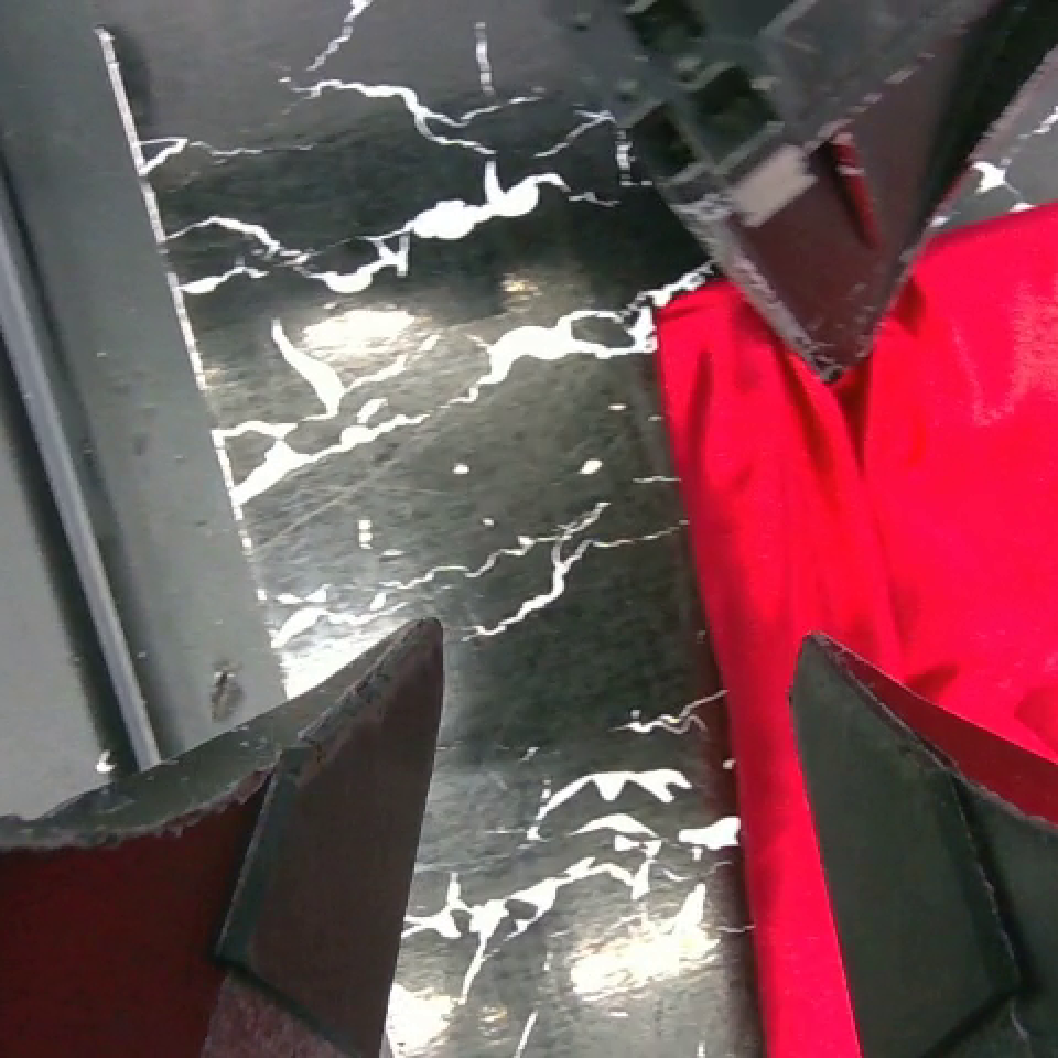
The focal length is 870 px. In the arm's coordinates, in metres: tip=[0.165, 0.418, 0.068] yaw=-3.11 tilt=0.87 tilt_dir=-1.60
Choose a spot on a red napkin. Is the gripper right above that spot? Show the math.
Red napkin: pixel (1045, 512)
Where the gripper would land: (592, 620)
Offset right in the image ~ 0.100 m
Offset up in the image ~ 0.024 m
Image right, in the arm's axes = (cos(yaw), sin(yaw)) = (cos(-3.11), sin(-3.11)) = (-1.000, -0.032)
Image up, in the arm's axes = (-sin(yaw), cos(yaw)) = (0.032, -1.000)
Move = offset right * image right + offset up * image up = 0.100 * (-1.000, -0.032) + 0.024 * (0.032, -1.000) = (-0.099, -0.027) m
Target = tip + move = (0.165, 0.418) + (-0.099, -0.027) = (0.066, 0.391) m
Distance to move = sqrt((-0.099)**2 + (-0.027)**2) = 0.103 m
Lined up (within 0.02 m)? 0.103 >= 0.02, so no
